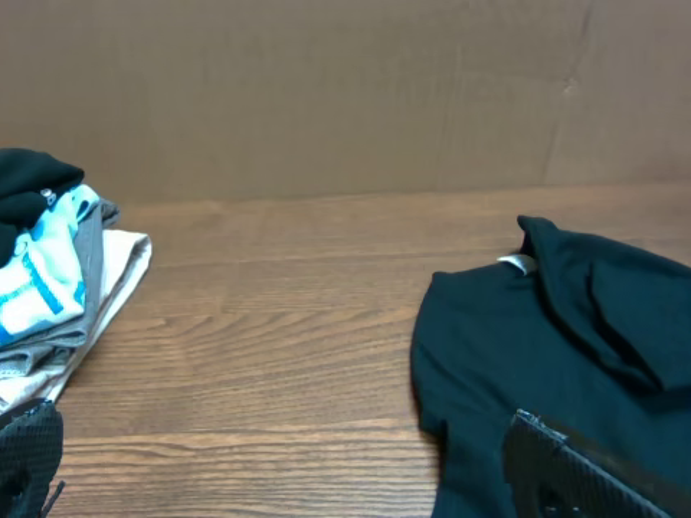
What's the distance from the claw tips to the black fabric at column 596, row 343?
a: 58.4 cm
b: 34.1 cm
-> b: 34.1 cm
